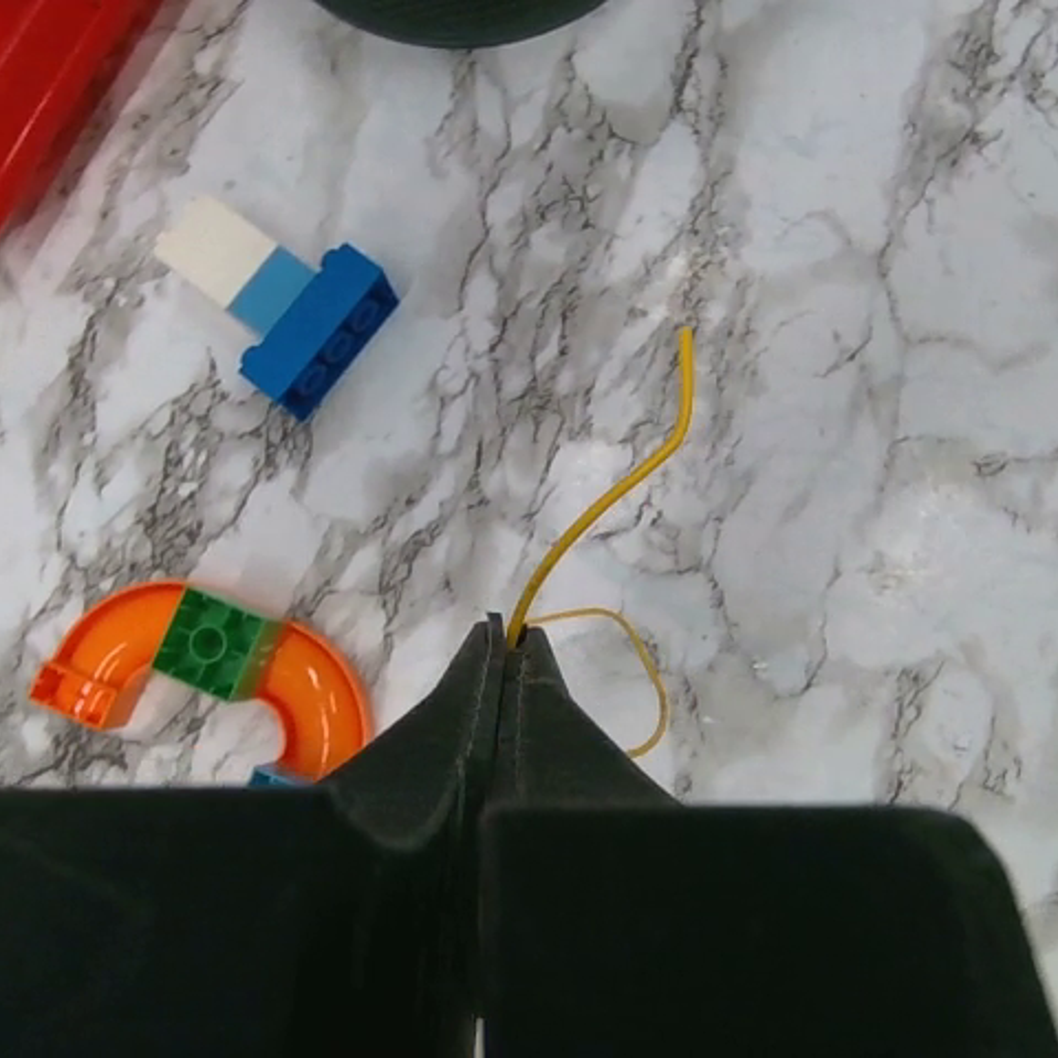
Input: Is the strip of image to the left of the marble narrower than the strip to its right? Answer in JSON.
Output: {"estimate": "no"}
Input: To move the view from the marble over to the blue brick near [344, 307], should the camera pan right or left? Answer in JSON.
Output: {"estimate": "left"}
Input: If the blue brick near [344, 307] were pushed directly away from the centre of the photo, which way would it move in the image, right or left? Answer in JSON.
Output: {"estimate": "left"}
